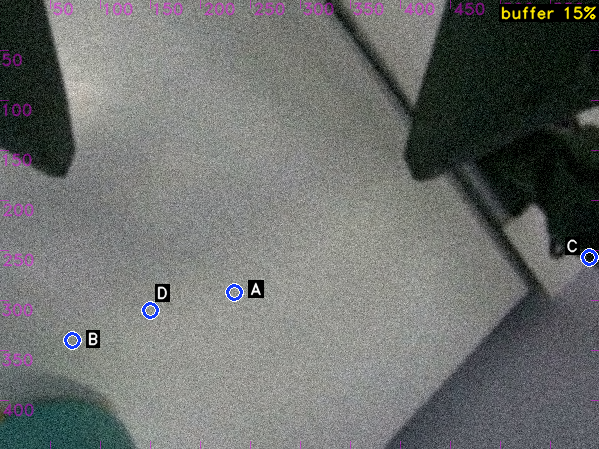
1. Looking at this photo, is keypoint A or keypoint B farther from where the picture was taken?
That's keypoint A.
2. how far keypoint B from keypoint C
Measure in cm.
Roughly 41.0 cm in a straight line.
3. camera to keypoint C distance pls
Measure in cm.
It's roughly 49.7 cm from the lens.
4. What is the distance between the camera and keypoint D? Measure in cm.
I'd estimate 45.5 cm.
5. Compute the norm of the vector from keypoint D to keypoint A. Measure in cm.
7.5 cm
